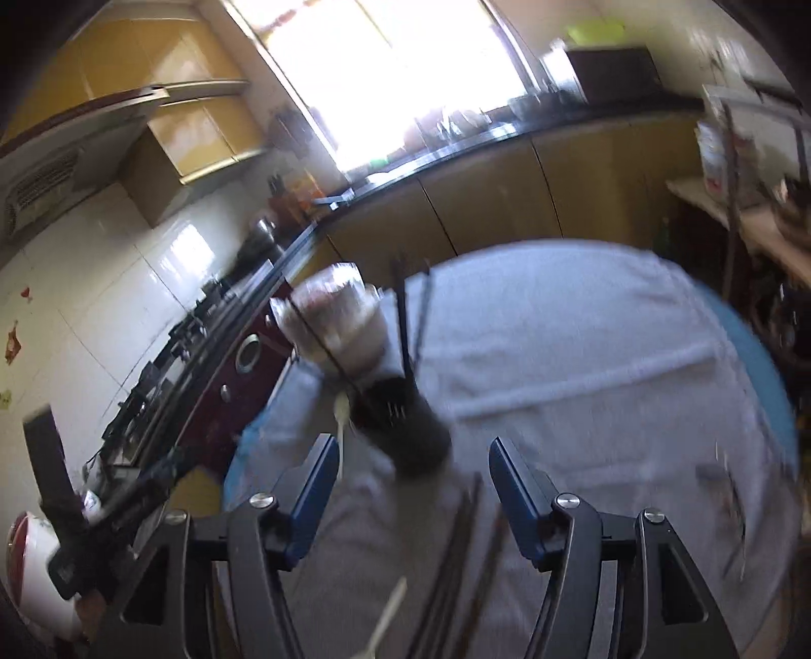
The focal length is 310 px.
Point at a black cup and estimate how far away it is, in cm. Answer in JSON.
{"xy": [401, 424], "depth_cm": 28.8}
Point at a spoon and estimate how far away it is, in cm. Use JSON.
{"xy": [339, 417], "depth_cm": 47.9}
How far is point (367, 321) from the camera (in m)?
0.501
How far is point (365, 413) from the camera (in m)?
0.332
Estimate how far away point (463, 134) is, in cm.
100.8
